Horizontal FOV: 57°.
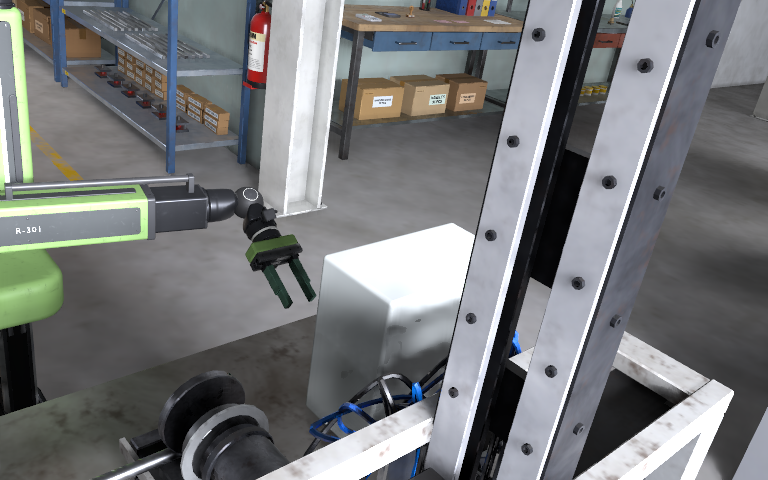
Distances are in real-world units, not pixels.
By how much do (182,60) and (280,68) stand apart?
0.859m

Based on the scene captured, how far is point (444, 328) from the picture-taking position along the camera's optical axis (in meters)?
1.009

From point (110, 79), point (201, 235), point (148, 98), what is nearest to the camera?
point (201, 235)

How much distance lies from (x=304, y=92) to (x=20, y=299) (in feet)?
8.015

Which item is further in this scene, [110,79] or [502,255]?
[110,79]

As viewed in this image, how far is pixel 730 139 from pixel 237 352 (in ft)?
21.969

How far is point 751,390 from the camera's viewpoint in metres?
2.885

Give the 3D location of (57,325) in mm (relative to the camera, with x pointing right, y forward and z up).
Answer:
(-1202, 2589, -315)

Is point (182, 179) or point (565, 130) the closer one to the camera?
point (565, 130)

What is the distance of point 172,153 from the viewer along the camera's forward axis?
3960 mm

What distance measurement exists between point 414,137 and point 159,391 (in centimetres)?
436.5

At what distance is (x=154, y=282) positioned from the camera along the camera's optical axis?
2950mm

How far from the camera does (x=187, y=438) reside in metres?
0.863

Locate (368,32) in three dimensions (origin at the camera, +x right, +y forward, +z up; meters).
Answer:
(-0.097, 4.399, 1.298)

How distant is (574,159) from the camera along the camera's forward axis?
20.42 inches

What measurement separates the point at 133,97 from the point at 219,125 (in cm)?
84.6

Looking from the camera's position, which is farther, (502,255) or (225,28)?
(225,28)

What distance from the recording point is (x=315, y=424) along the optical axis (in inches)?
24.99

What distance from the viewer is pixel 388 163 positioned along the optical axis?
4708 millimetres

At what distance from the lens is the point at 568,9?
0.451 m

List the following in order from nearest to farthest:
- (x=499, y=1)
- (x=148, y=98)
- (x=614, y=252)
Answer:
(x=614, y=252) < (x=148, y=98) < (x=499, y=1)

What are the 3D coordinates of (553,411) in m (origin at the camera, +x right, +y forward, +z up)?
(0.126, 0.524, -0.128)

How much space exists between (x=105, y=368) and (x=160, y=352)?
0.646 feet
